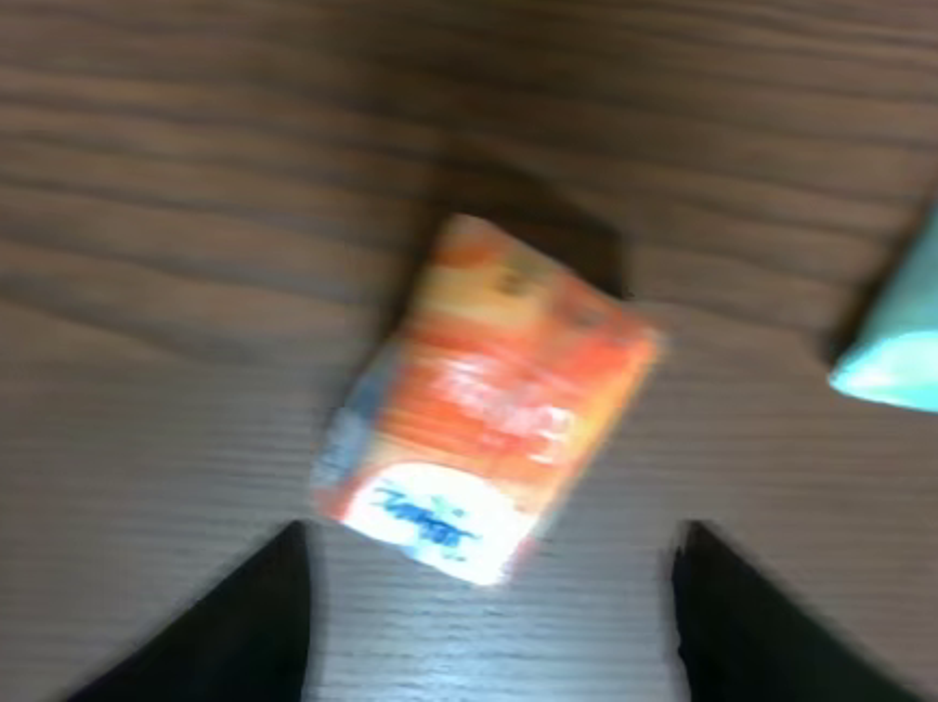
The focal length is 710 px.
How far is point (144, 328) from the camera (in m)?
0.178
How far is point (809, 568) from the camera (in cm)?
19.5
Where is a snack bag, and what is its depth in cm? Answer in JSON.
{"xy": [490, 397], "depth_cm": 14.6}
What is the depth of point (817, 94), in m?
0.185
